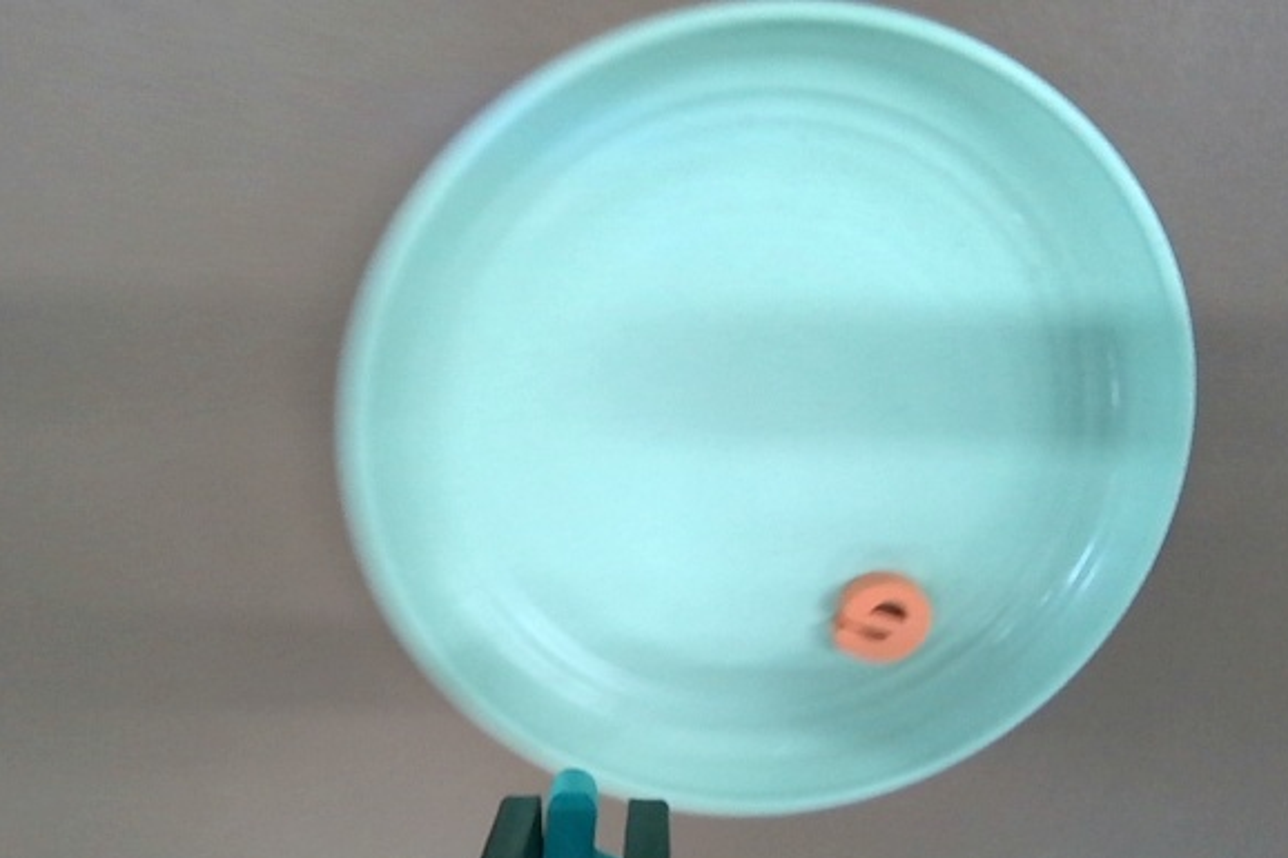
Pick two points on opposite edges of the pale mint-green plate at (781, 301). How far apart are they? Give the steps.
Actual size ≈ 19.6 cm
Edge pixels: (339, 407), (1191, 407)
Size in the image = 1191 - 339 = 852 px
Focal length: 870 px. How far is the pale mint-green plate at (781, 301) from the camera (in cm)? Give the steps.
Distance from the camera = focal length × actual size / size in the image = 870 × 19.6 / 852 = 20.0 cm
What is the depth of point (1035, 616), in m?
0.231
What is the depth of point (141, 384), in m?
0.225
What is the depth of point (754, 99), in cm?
18.8
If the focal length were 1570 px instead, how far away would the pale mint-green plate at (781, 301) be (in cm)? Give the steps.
Distance from the camera = focal length × actual size / size in the image = 1570 × 19.6 / 852 = 36.1 cm
